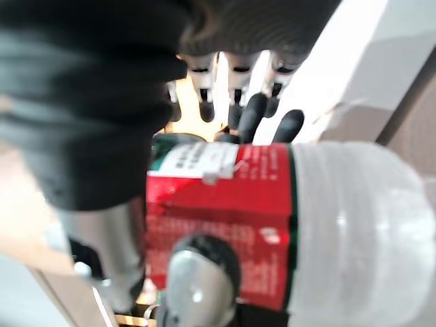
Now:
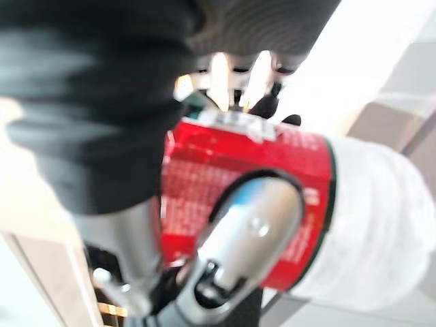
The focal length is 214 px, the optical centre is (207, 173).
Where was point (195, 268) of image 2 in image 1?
[167, 318]
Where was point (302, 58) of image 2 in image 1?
on the gripper
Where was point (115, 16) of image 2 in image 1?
on the gripper
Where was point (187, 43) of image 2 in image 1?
on the gripper
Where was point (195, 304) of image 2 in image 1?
out of view
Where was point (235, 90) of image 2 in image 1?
on the gripper
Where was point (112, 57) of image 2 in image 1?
on the gripper
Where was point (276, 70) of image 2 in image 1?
on the gripper
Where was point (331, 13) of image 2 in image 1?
on the gripper
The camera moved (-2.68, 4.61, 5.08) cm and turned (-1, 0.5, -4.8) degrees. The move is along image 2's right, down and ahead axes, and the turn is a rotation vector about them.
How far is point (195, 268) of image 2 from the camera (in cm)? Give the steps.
Same point in image 1: (167, 318)
Lens distortion: small
Without the rotation = (167, 318) rotated by (1, -0.5, 4.8) degrees = (154, 309)
Parallax in x = 154 - 195 = -41 px
Pixels from centre = 154 - 207 = -53 px
Depth = (focal length * move right - pixels from centre * move ahead) / parallax = (214 * (-2.68) - (-53) * 5.08) / (-41) = (-573.52 - (-269.24)) / (-41) = -304.28 / (-41) = 7.4 cm
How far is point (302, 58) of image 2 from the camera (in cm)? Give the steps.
Same point in image 1: it moves with the camera, so can't triangulate
Depth by eye: about 9.6 cm
